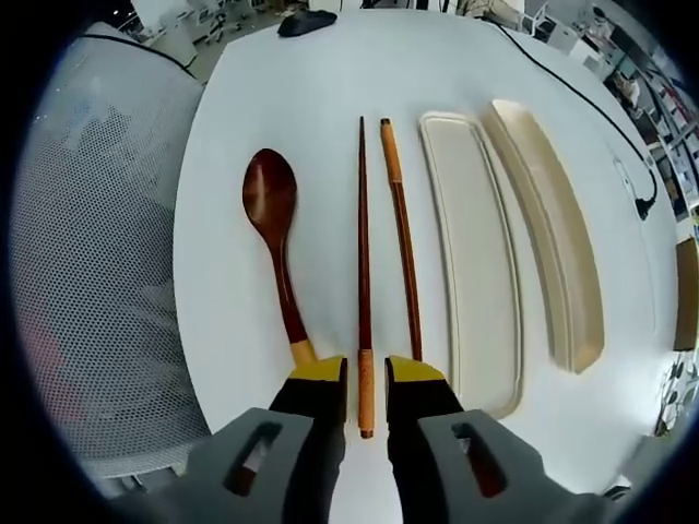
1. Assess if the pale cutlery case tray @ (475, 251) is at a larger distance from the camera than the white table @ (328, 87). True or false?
False.
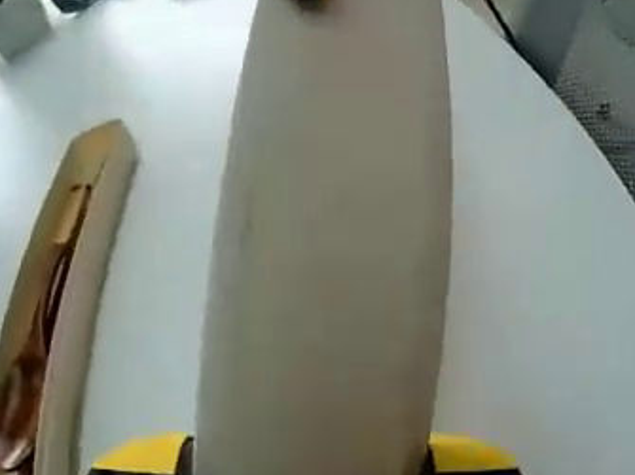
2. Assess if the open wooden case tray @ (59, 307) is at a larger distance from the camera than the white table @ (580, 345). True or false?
True.
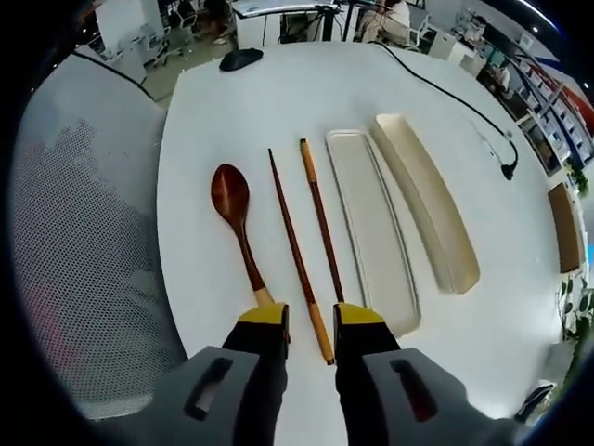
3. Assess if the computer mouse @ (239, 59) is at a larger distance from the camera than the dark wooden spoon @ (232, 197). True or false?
True.
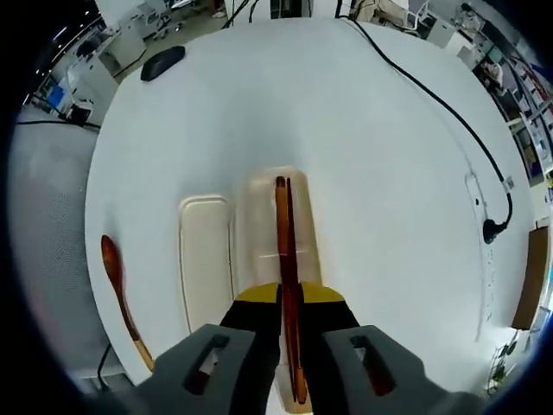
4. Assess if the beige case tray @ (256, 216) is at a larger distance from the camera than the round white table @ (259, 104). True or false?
False.
